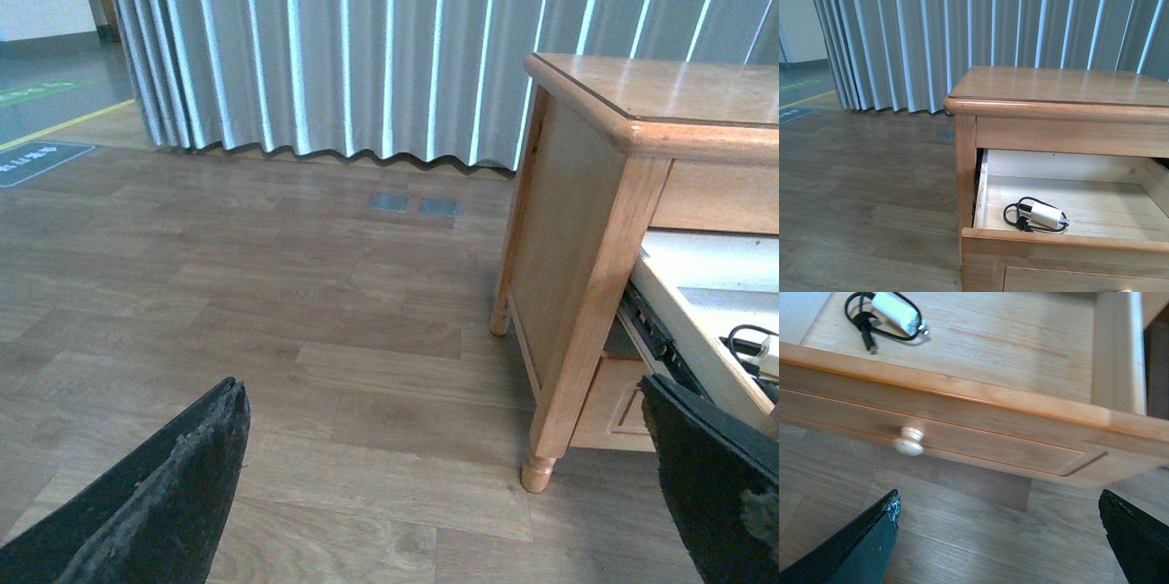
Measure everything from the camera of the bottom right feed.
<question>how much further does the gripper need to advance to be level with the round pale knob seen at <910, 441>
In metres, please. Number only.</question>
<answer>0.094</answer>
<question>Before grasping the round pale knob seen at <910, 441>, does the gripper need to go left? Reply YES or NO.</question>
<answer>YES.</answer>
